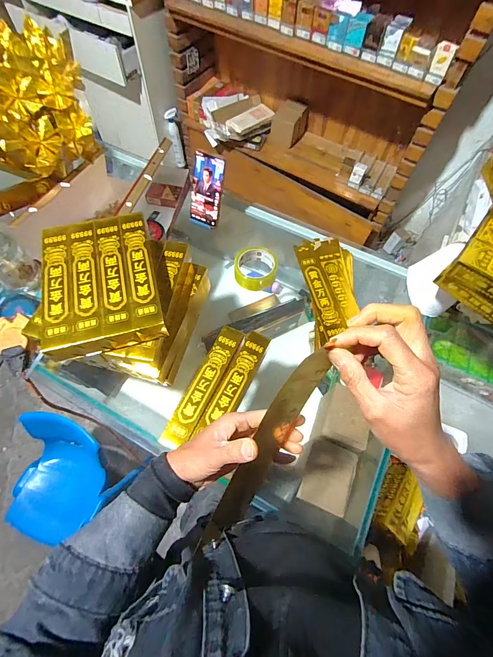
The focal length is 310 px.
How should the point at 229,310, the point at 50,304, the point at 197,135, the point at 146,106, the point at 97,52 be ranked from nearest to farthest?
the point at 50,304, the point at 229,310, the point at 97,52, the point at 146,106, the point at 197,135

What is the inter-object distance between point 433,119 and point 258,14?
71.8 centimetres

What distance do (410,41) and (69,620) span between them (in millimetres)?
1488

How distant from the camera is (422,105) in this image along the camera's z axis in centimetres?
104.8

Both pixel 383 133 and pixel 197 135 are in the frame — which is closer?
pixel 383 133

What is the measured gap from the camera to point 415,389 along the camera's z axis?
234mm

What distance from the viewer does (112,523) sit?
0.325 meters

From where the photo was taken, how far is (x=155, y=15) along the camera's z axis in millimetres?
1237

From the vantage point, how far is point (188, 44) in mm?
1364

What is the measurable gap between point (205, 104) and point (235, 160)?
0.271 metres

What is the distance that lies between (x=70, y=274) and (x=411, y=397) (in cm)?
48.7

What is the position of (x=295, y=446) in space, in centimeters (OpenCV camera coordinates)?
(5.6, 13.5, 36.0)

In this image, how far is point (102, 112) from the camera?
1612 mm

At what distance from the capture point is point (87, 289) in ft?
1.559

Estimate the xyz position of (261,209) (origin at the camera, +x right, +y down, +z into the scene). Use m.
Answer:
(0.038, -0.305, 0.807)

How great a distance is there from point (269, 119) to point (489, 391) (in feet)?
4.736

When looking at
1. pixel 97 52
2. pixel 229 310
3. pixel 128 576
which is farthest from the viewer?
pixel 97 52

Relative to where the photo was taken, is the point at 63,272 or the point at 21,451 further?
the point at 21,451

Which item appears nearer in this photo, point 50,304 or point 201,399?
point 50,304

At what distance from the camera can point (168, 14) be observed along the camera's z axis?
4.043ft

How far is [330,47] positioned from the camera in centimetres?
107.4

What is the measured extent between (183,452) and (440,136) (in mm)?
1678

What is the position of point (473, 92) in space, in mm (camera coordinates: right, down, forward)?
(862, -895, 1193)
